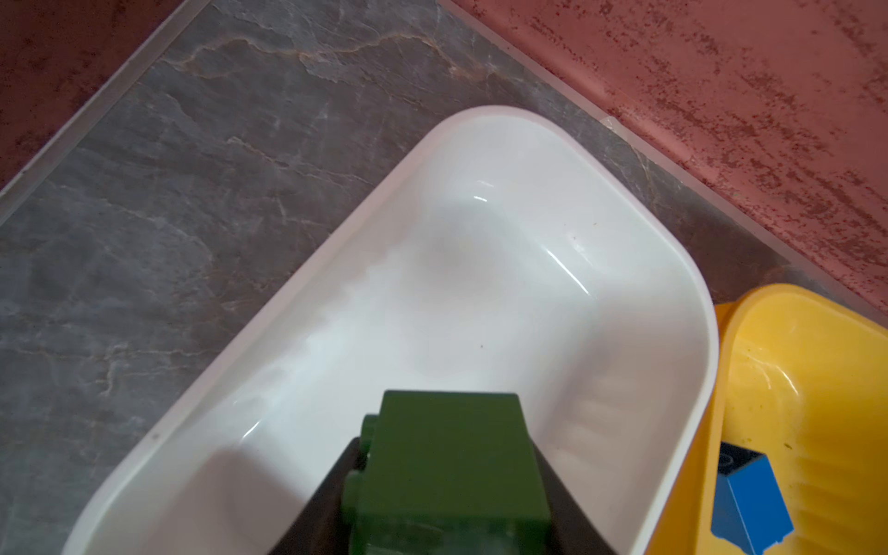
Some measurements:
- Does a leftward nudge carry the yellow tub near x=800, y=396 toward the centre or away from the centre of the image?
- toward the centre
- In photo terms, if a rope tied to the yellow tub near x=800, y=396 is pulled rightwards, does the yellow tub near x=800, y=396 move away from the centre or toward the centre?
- away from the centre
